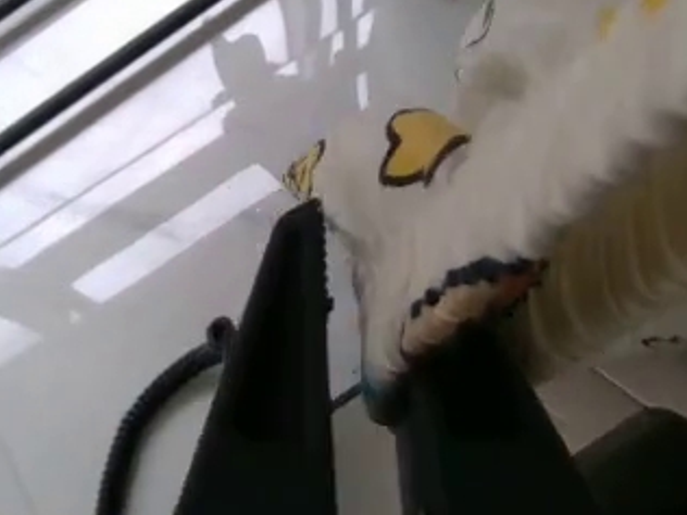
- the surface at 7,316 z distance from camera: 73.8 centimeters
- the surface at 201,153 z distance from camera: 78.7 centimeters
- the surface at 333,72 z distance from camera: 81.2 centimeters
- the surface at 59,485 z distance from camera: 69.5 centimeters
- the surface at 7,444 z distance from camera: 70.4 centimeters
